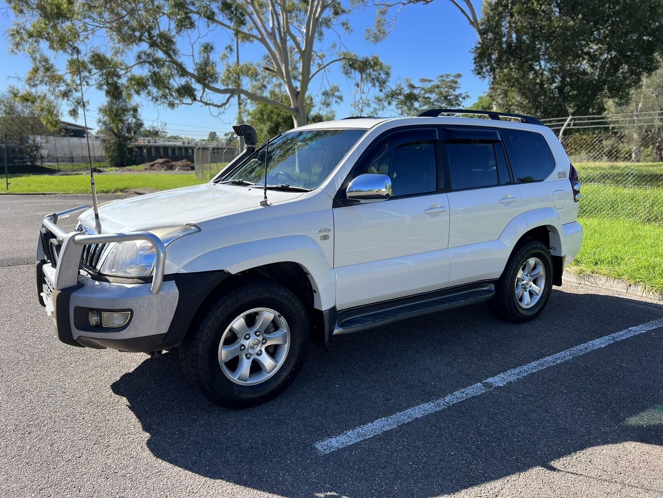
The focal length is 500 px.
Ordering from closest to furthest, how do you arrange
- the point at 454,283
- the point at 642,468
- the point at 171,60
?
the point at 642,468 → the point at 454,283 → the point at 171,60

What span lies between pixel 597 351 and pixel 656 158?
3254 centimetres

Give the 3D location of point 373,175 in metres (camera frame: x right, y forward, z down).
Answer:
(0.30, 3.60, -0.53)

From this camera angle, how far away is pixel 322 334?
3771 millimetres

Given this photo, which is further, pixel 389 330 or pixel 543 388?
pixel 389 330

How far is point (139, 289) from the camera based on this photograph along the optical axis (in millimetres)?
2988

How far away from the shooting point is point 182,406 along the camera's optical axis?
3463 mm

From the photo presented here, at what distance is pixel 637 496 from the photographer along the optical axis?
2631 mm

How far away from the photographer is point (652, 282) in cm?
611

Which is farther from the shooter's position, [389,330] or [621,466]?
[389,330]

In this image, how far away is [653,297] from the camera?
6043 mm

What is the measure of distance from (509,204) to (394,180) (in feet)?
4.65

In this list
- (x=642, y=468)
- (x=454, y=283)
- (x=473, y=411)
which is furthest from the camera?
(x=454, y=283)

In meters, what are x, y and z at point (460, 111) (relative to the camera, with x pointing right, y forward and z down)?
(1.24, 4.77, -1.31)

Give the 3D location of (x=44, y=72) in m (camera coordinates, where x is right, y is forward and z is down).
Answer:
(-11.53, 20.00, -7.08)

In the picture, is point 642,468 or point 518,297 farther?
point 518,297

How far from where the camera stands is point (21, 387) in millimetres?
3670

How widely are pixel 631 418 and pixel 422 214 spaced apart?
207 cm

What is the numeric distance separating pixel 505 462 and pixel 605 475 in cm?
54

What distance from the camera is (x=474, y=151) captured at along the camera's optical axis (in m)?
4.73

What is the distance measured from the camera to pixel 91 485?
264 centimetres

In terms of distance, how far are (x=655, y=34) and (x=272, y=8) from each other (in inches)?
573

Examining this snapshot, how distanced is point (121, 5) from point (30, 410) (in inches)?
760
